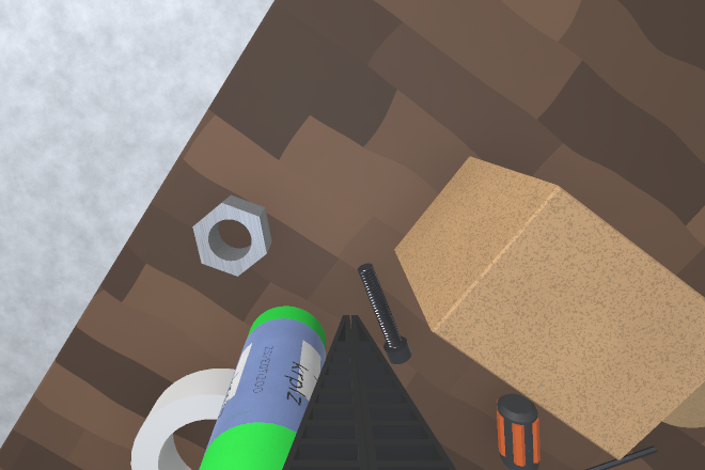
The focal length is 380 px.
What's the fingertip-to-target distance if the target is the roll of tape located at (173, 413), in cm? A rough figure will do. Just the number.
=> 14
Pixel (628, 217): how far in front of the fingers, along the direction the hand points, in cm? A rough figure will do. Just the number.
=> 6
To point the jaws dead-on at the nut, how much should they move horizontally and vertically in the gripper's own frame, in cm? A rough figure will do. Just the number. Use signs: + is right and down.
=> -7, -2
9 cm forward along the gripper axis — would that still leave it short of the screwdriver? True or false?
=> false
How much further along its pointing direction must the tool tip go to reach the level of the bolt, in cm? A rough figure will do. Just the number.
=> 5
